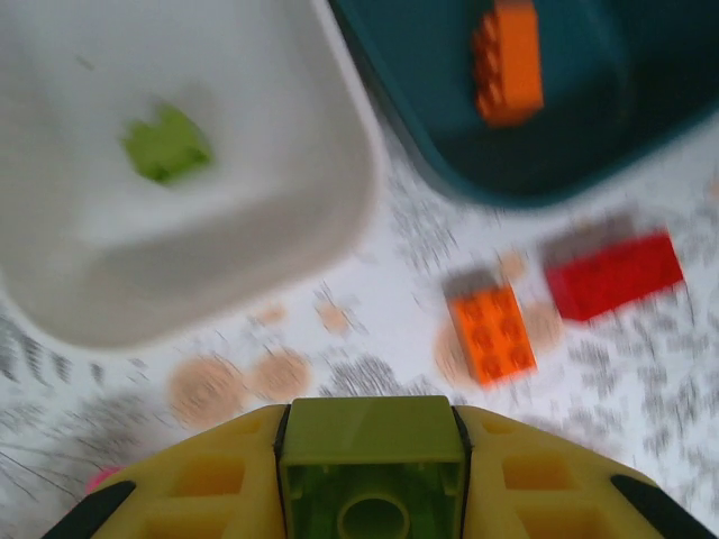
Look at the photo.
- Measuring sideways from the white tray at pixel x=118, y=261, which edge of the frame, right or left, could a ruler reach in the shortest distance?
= left
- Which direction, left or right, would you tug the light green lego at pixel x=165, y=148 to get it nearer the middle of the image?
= right
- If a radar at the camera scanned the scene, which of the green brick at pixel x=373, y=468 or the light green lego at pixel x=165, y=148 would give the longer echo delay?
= the light green lego
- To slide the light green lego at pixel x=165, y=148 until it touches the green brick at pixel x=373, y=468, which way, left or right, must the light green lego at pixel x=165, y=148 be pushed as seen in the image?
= right
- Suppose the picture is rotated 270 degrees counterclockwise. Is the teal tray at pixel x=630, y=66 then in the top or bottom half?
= bottom
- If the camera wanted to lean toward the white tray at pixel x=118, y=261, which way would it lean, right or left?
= left
